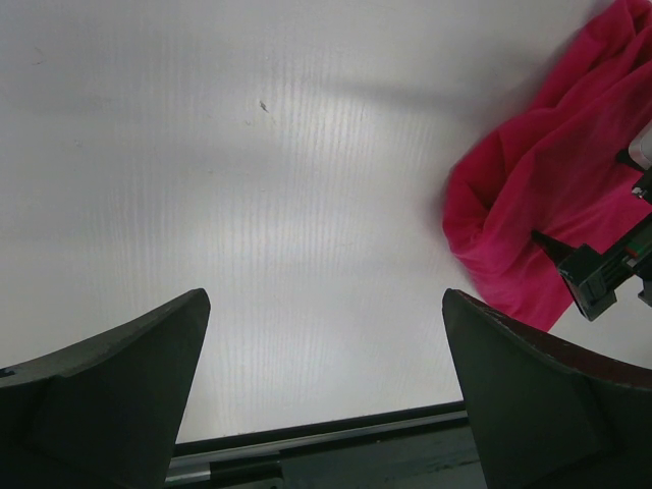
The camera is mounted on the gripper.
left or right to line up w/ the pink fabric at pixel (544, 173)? right
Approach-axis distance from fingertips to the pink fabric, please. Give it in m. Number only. 0.145
